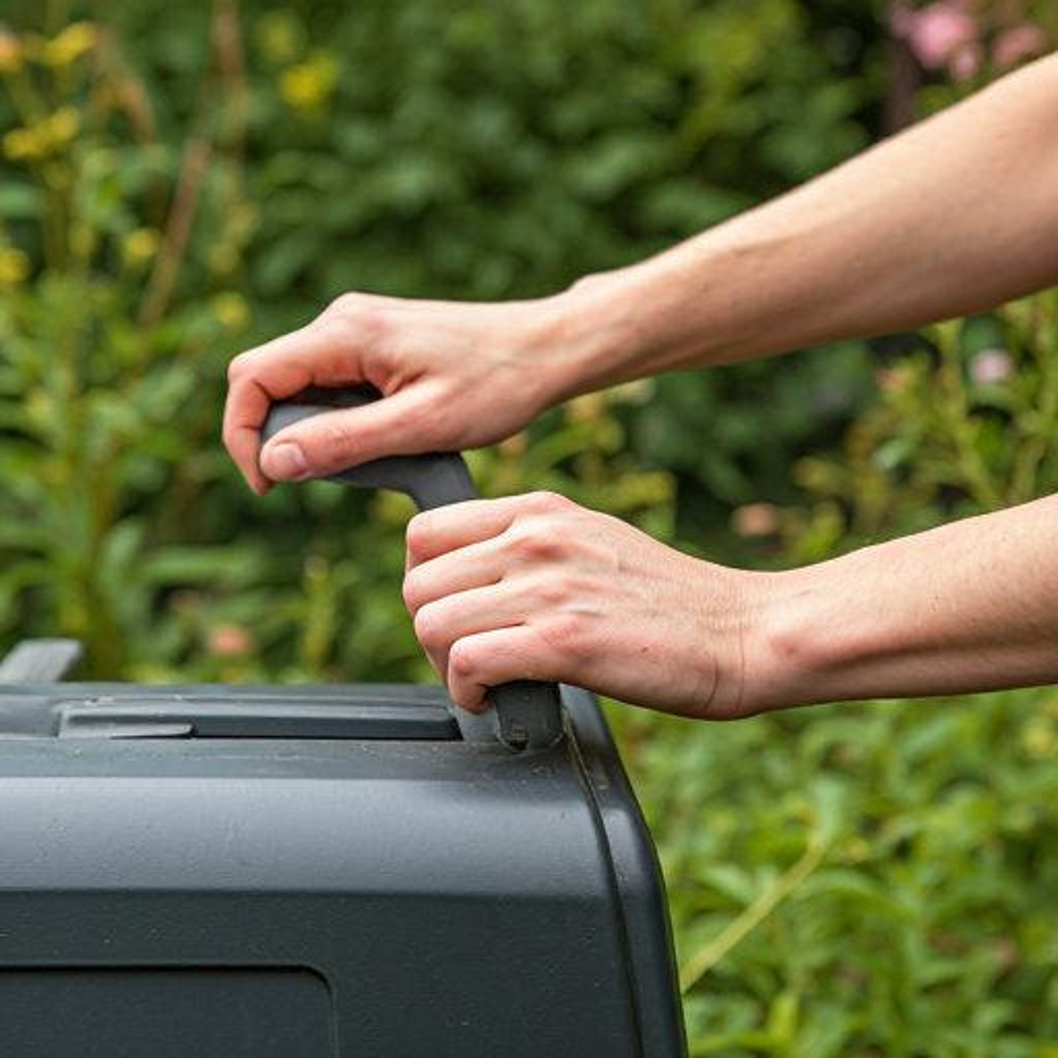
Operator: what depth is the handle grip at
Answer in cm.
Robot: Maybe 54.7 cm.
